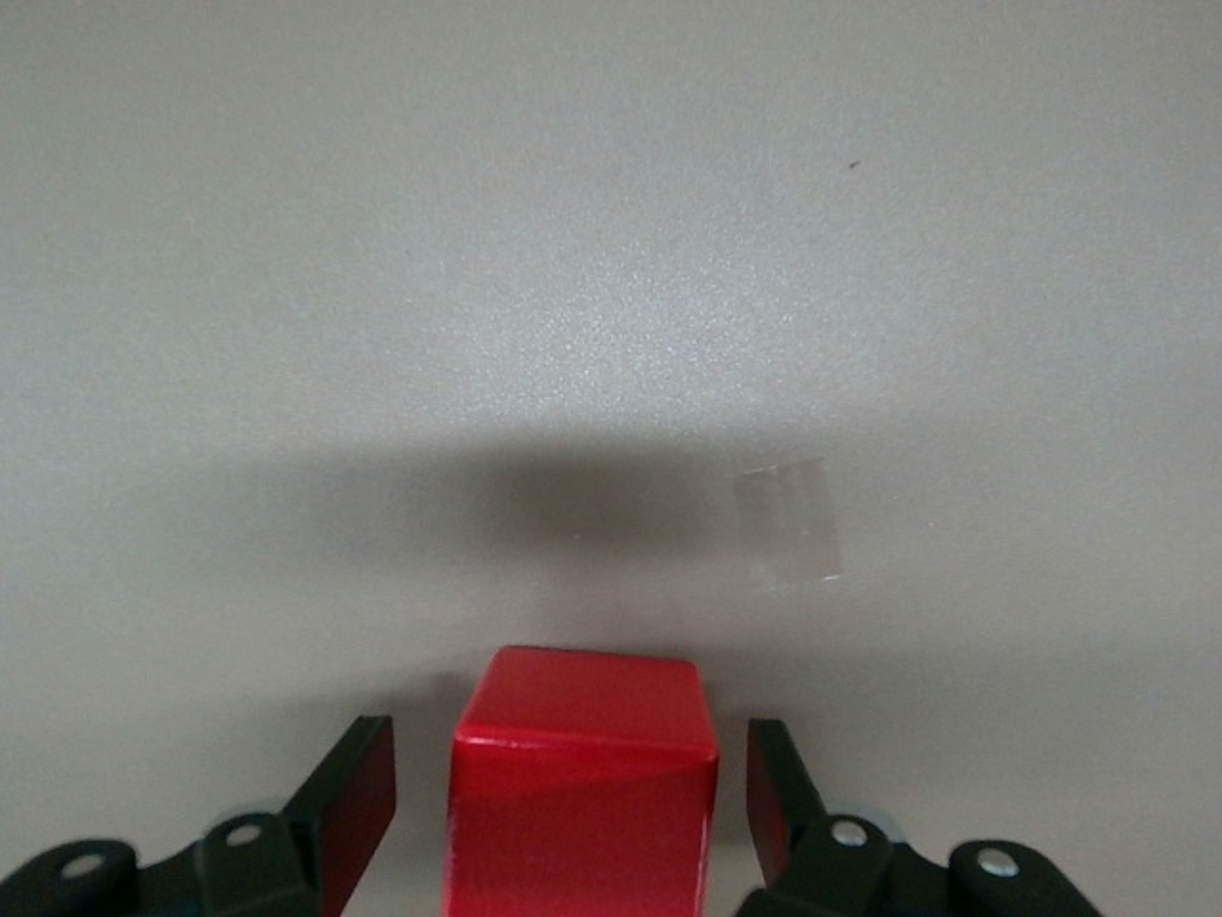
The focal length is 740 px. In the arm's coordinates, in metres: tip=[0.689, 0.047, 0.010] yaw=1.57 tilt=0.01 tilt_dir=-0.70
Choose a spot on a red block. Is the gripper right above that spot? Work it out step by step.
Red block: pixel (585, 776)
Where the gripper would land: (570, 746)
Error right in the image ≈ 0.005 m
Error up in the image ≈ 0.008 m, after correcting for the viewing angle (in raw pixels, the point is below the landing spot)
Image right, in the arm's axes = (cos(yaw), sin(yaw)) = (cos(1.57), sin(1.57)) = (0.001, 1.000)
Image up, in the arm's axes = (-sin(yaw), cos(yaw)) = (-1.000, 0.001)
Move = error right × image right + error up × image up = 0.005 × (0.001, 1.000) + 0.008 × (-1.000, 0.001) = (-0.008, 0.005) m
Goal = tip + move = (0.689, 0.047) + (-0.008, 0.005) = (0.681, 0.052) m
Distance to move = √((-0.008)² + 0.005²) = 0.009 m
Lined up (within 0.02 m)? 0.009 < 0.02, so yes
